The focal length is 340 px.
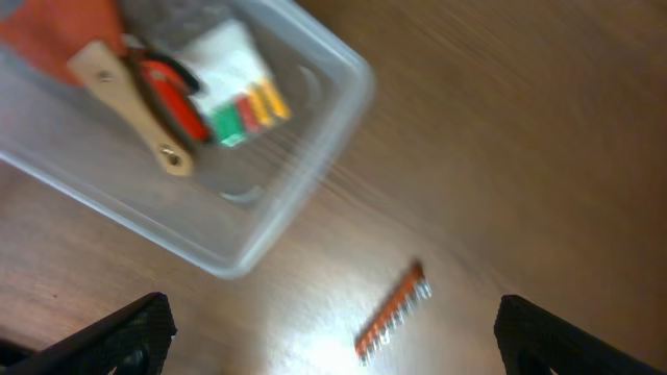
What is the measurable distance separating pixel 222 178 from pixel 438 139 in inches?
8.55

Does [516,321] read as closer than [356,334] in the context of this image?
Yes

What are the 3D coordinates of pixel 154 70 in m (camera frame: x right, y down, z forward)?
(-0.146, -0.097, 0.280)

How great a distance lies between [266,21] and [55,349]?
0.297 meters

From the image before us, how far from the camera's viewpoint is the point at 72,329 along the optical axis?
35.9cm

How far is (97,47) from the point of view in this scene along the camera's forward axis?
0.907ft

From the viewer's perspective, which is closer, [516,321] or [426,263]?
[516,321]

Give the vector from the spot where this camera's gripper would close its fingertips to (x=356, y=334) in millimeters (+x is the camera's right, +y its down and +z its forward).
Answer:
(31, 136, 292)

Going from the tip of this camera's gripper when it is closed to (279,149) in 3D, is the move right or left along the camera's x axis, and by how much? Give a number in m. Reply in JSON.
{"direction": "left", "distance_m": 0.049}

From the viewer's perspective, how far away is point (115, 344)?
0.072 m

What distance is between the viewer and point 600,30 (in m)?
0.325

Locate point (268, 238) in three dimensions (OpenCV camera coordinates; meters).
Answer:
(-0.064, 0.053, 0.349)

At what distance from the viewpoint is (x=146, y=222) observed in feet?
1.104

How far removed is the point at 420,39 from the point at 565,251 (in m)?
0.287

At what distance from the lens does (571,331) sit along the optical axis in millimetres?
69

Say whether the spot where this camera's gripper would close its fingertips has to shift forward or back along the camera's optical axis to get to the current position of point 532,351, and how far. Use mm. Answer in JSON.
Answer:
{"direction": "back", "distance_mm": 17}

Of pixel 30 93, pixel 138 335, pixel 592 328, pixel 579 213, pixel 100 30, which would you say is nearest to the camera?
pixel 138 335

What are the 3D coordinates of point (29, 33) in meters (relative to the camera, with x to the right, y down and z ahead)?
(-0.245, -0.124, 0.274)

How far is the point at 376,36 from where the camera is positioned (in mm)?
311

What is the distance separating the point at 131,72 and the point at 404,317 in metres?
0.369

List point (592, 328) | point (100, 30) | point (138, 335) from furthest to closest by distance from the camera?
point (592, 328), point (100, 30), point (138, 335)

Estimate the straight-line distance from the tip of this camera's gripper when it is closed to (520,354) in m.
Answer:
0.049

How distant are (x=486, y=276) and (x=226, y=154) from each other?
31.0 cm

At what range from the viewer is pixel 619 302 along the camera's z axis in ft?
1.321

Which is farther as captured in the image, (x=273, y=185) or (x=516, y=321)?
(x=273, y=185)

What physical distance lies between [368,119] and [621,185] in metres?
0.291

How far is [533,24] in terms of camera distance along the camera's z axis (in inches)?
12.55
